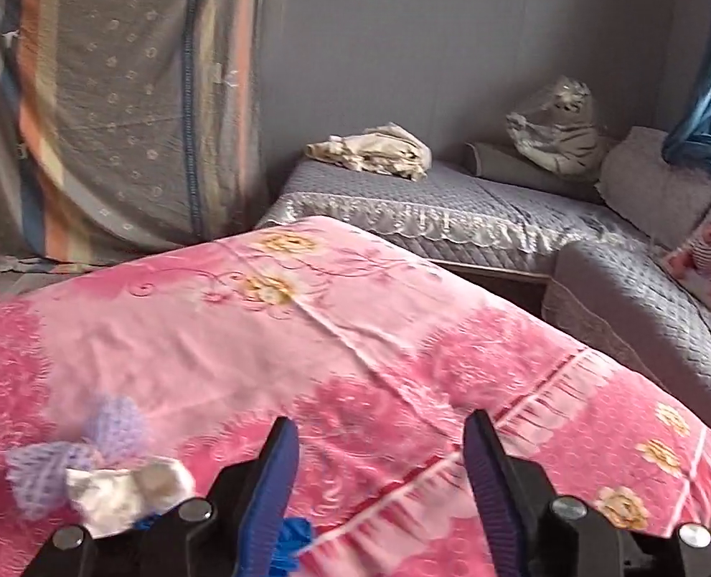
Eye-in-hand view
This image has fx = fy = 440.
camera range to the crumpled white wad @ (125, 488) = 0.22 m
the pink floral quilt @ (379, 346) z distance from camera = 0.46 m
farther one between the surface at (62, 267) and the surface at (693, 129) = the surface at (62, 267)
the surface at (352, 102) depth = 2.09 m
